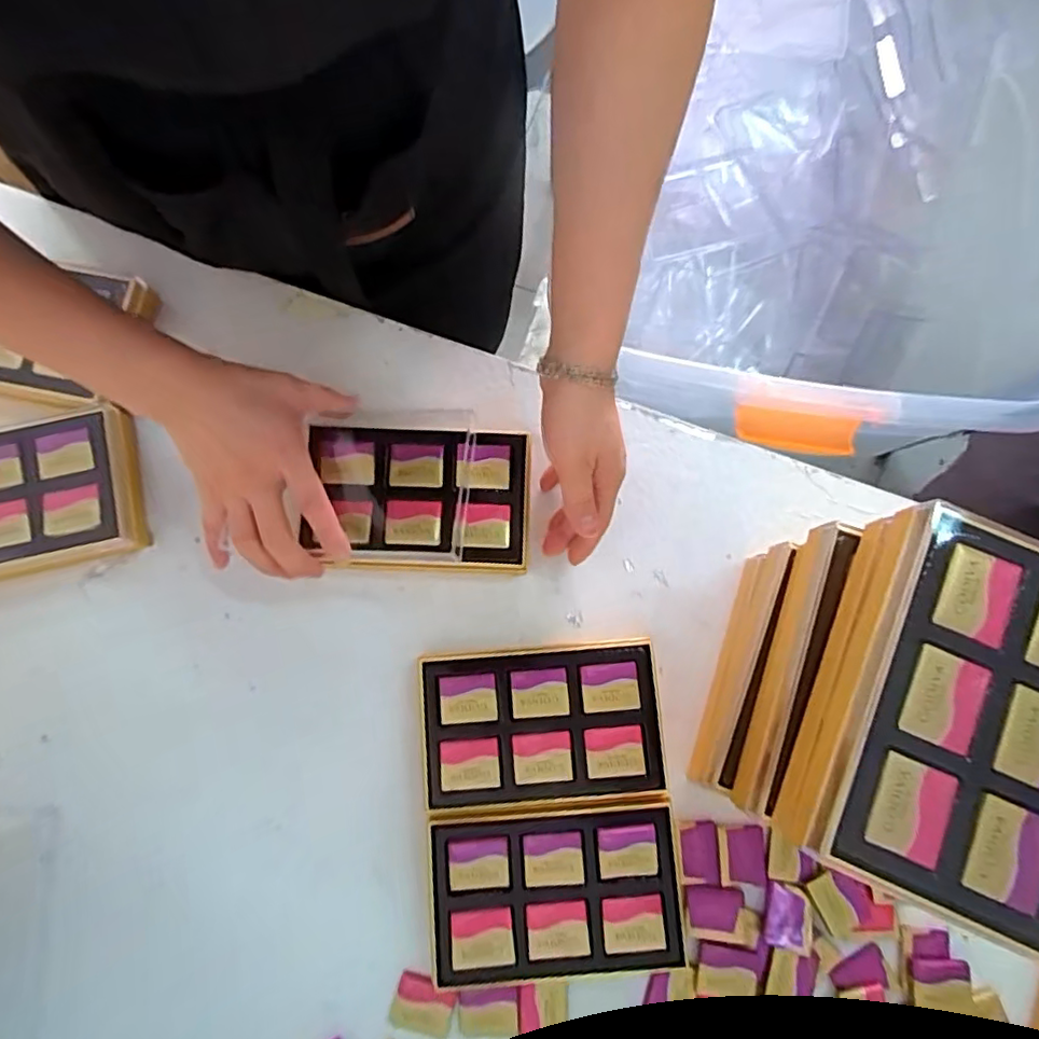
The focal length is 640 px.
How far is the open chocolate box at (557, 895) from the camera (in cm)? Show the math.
Edge pixels: (430, 909), (680, 889)
Real span ≈ 16.9 cm
Apparent span = √((680 − 430)² + (909 − 889)²) = 251 px
Depth = focal length × real span ÷ apparent span = 640 × 16.9 ÷ 251 = 43.1 cm
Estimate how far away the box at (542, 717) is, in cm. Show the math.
Edge pixels: (421, 735), (659, 714)
Real span ≈ 16.7 cm
Apparent span = √((659 − 421)² + (735 − 714)²) = 239 px
Depth = focal length × real span ÷ apparent span = 640 × 16.7 ÷ 239 = 44.7 cm
